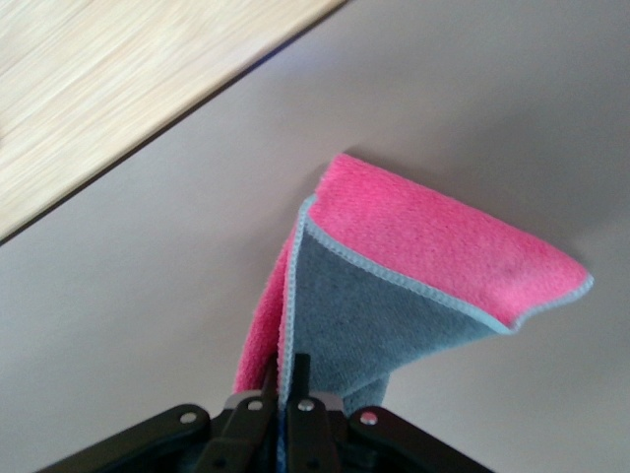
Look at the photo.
Measured from the camera, the closer of the point at (545, 79) and the point at (139, 279) is the point at (545, 79).
Measured from the camera, the closer of the point at (588, 174) and the point at (211, 364) is the point at (588, 174).
Measured from the camera, the closer of the point at (276, 134) and the point at (440, 383) is the point at (276, 134).
The distance from the camera to the point at (418, 244) is 20 centimeters.
distance from the point at (211, 364) to the point at (545, 79) is roughly 25 centimeters
